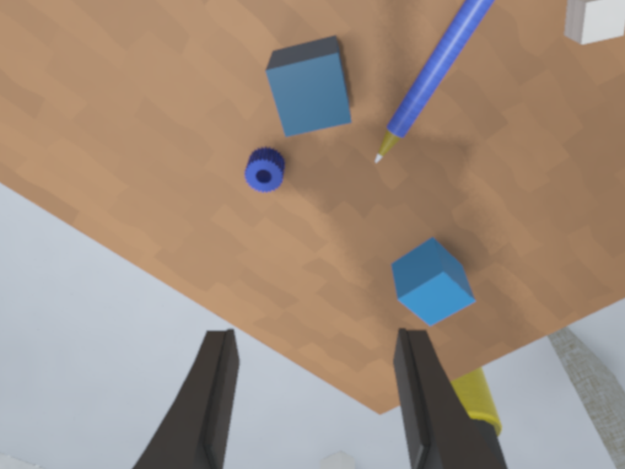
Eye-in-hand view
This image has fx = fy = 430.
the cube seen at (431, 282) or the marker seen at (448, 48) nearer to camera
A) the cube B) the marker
B
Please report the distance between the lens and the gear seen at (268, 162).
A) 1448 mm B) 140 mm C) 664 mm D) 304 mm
D
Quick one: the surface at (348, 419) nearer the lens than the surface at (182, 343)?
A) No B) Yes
A
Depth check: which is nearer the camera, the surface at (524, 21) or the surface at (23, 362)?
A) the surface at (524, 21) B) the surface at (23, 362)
A
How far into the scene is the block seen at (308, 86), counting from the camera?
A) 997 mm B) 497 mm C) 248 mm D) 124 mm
C
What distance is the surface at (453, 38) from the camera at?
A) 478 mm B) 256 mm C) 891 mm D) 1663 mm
B
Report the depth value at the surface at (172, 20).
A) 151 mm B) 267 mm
B
